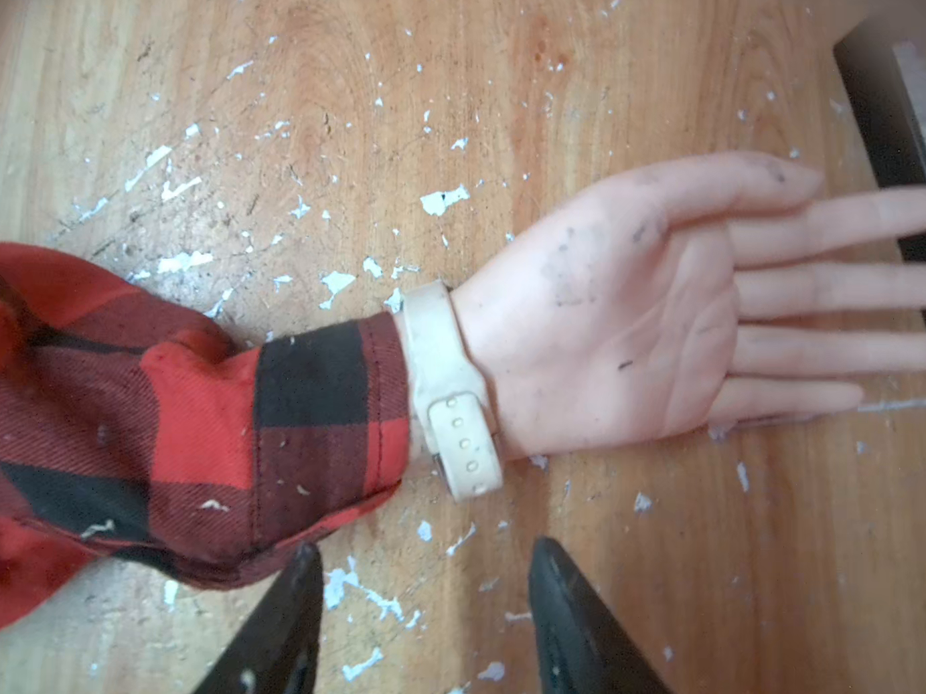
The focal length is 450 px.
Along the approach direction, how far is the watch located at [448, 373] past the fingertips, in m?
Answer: That'd be 0.043 m.
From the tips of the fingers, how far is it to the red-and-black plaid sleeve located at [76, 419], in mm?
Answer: Approximately 92 mm.
